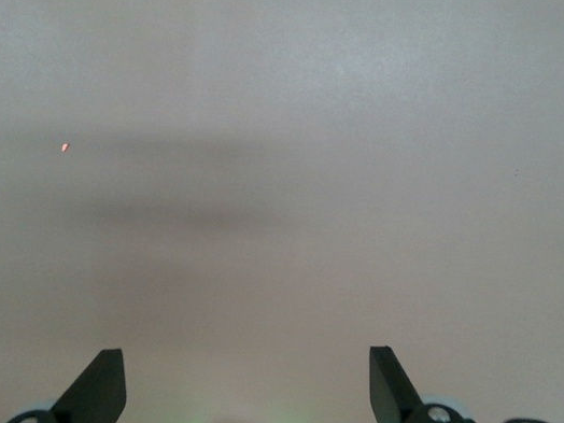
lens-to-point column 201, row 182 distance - 596 mm
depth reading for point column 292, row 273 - 630 mm
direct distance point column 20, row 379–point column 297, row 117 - 623 mm
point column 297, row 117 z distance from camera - 570 mm
